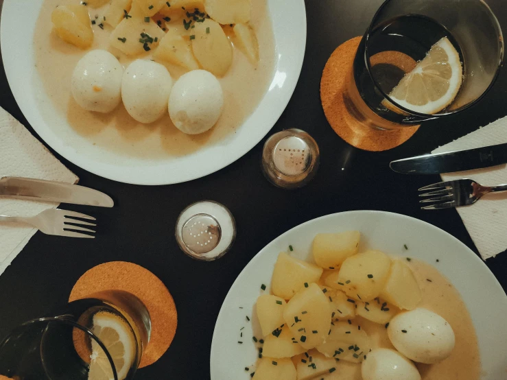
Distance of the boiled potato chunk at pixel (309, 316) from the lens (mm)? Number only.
326
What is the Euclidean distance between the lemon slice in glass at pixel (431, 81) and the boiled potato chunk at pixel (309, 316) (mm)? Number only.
198
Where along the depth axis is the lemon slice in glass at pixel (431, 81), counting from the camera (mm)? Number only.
341
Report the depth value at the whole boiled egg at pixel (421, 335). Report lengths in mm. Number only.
327
